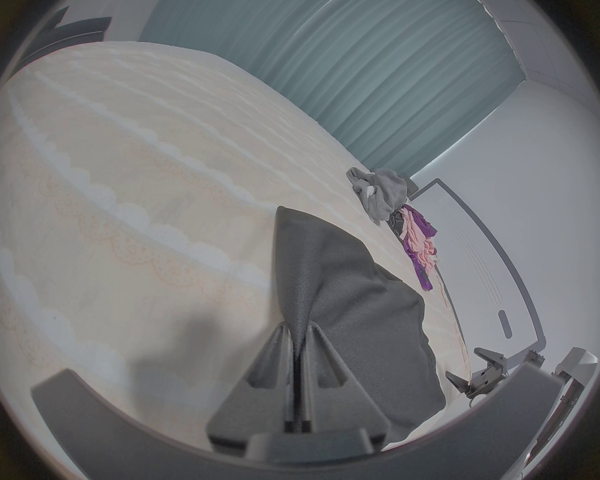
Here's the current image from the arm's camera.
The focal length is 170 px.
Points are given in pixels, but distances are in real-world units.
[INFO] distance point column 271, row 139 to point column 213, row 208: 214mm
[INFO] point column 322, row 191/point column 323, row 294 closer to camera: point column 323, row 294
[INFO] which nearer point column 213, row 208 vs point column 310, row 97: point column 213, row 208
[INFO] point column 154, row 315 vs point column 220, row 307 closest: point column 154, row 315
[INFO] distance camera to point column 271, row 139: 266mm
